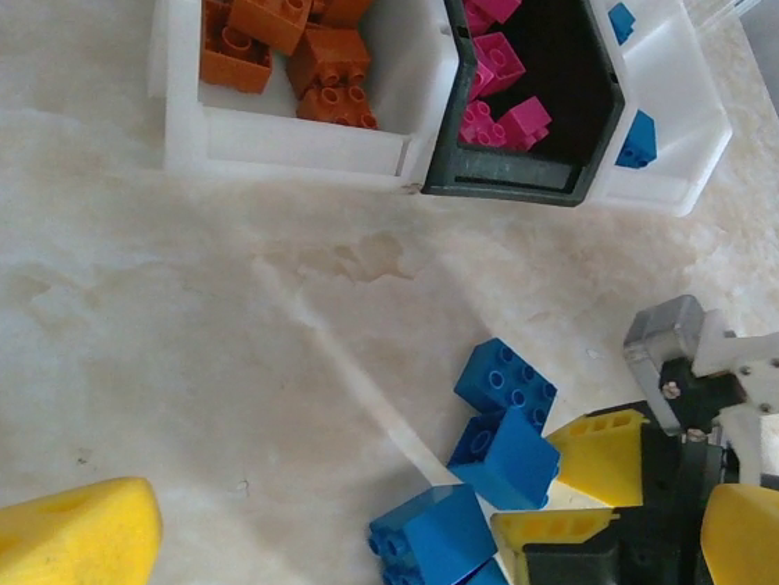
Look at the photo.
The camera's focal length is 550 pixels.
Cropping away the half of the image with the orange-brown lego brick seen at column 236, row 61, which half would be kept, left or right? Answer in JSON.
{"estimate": "right"}
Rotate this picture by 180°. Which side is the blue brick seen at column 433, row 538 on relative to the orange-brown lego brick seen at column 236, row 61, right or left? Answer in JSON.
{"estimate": "left"}
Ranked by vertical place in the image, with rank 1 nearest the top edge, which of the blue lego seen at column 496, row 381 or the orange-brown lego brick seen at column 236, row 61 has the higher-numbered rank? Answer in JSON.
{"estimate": "the blue lego"}
